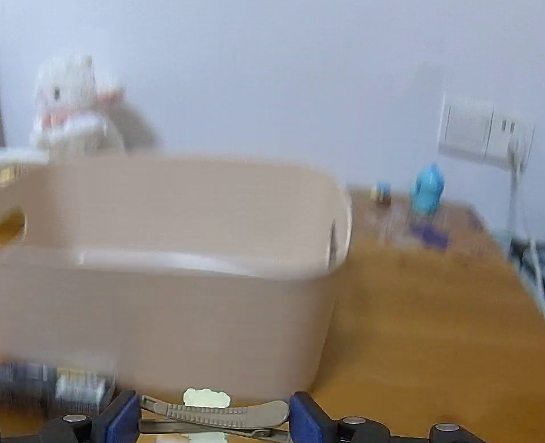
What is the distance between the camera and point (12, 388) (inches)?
9.2 in
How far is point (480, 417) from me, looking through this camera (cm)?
27.0 cm
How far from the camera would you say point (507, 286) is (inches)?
17.7 in
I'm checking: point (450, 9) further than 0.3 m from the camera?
Yes
